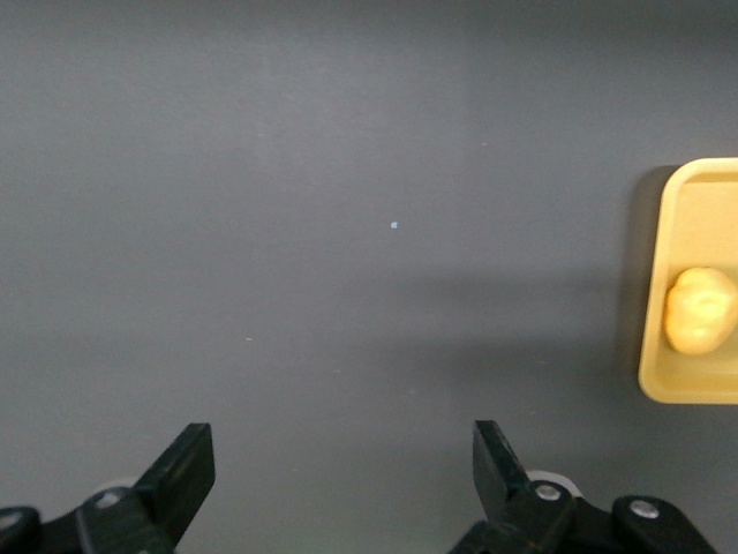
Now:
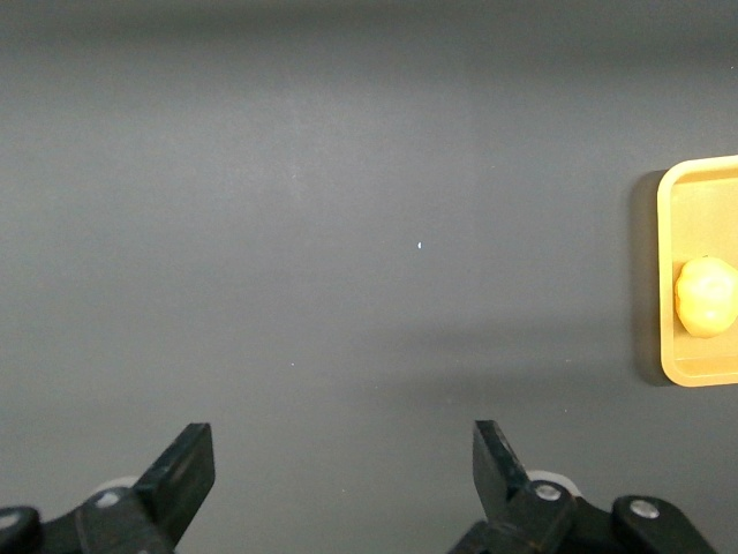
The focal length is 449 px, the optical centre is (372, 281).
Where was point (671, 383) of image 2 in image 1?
[647, 396]
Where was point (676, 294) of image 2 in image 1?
[667, 305]
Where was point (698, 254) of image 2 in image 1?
[698, 263]
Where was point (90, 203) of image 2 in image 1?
[32, 145]
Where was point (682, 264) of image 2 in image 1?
[678, 272]
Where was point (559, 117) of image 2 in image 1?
[566, 93]
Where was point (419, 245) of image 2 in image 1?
[393, 224]
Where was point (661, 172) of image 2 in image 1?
[672, 168]
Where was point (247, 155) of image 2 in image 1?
[209, 105]
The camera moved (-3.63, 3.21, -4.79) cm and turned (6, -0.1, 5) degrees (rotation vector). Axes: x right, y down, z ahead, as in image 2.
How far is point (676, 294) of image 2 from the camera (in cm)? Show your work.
Match in image 1: (667, 305)
Lens distortion: small
Without the rotation = (667, 305) rotated by (-6, 0.1, -5) degrees = (674, 326)
Parallax in y = 326 - 294 = 32 px
Pixels from centre = 326 - 281 = 45 px
Depth = (focal length * move down - pixels from centre * move ahead) / parallax = (449 * 3.21 - 45 * (-4.79)) / 32 = (1441.29 - (-215.55)) / 32 = 1656.84 / 32 = 51.8 cm
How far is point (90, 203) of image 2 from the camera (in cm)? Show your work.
Match in image 1: (32, 145)
Lens distortion: small
Without the rotation = (32, 145) rotated by (-6, 0.1, -5) degrees = (32, 224)
Parallax in x = 32 - 90 = -58 px
Pixels from centre = 32 - 372 = -340 px
Depth = (focal length * move right - pixels from centre * move ahead) / parallax = (449 * (-3.63) - (-340) * (-4.79)) / (-58) = (-1629.87 - 1628.6) / (-58) = -3258.47 / (-58) = 56.2 cm
